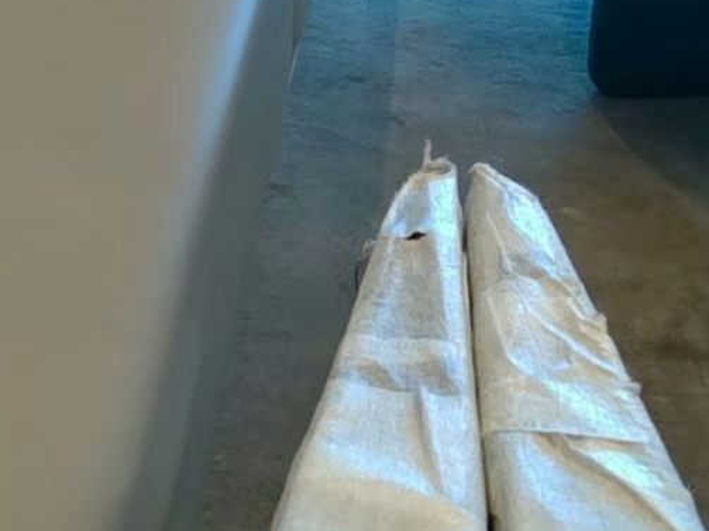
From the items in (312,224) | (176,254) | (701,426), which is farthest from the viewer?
(312,224)

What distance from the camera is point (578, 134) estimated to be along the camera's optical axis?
1.251 m

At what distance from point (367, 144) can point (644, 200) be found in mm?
368

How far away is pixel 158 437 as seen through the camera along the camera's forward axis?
40.7 centimetres

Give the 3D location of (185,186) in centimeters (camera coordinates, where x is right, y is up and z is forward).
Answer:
(-9.1, 4.2, 48.7)

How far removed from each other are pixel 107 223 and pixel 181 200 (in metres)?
0.041

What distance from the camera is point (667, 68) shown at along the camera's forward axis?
4.217ft

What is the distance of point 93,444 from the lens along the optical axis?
37.1 centimetres

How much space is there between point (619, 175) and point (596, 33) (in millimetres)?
212

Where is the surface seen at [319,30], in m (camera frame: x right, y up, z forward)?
(-0.056, 0.362, 1.397)

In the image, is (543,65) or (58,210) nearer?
(58,210)

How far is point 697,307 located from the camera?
103.6 centimetres

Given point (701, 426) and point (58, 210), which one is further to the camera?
point (701, 426)

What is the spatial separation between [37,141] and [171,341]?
14.9 centimetres

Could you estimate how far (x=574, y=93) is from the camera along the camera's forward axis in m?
1.322

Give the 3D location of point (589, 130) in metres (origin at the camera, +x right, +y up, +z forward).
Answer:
(0.328, 0.189, 1.263)

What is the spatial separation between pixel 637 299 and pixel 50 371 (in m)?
0.790

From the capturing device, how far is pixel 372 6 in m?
1.460

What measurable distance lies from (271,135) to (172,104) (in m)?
0.244

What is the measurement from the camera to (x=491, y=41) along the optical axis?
1408mm

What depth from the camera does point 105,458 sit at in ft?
1.207

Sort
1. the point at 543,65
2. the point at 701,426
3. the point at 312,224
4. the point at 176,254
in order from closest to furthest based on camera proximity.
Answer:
the point at 176,254 → the point at 701,426 → the point at 312,224 → the point at 543,65

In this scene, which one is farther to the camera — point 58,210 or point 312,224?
point 312,224
